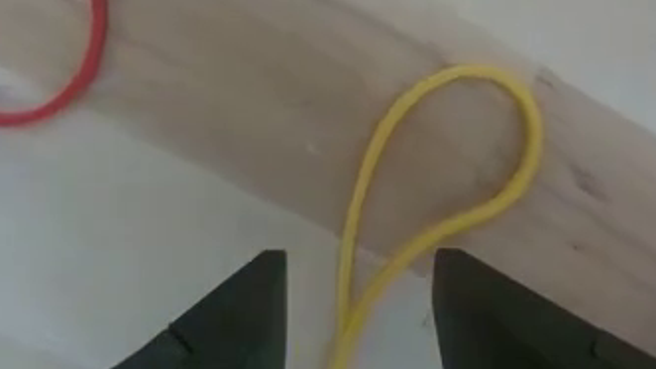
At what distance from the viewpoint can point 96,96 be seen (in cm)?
10.3

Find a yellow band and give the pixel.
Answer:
(446, 159)

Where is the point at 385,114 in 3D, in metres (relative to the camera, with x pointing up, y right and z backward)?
(0.012, 0.010, -0.110)

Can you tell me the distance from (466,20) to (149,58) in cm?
5.3

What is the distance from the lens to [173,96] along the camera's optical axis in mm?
105

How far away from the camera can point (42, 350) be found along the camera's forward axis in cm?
11.4

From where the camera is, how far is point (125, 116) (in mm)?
105

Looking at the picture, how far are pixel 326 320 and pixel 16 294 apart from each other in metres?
0.055

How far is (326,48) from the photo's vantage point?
106mm

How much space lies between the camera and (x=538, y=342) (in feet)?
0.242

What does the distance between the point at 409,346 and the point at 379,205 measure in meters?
0.028

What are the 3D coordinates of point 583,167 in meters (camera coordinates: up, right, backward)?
(0.003, 0.046, -0.117)

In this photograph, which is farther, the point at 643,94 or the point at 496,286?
the point at 643,94

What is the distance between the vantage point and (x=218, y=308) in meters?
0.081

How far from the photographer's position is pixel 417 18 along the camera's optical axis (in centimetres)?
10.6

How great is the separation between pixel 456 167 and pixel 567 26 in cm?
3.0

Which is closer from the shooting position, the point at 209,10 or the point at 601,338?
the point at 601,338
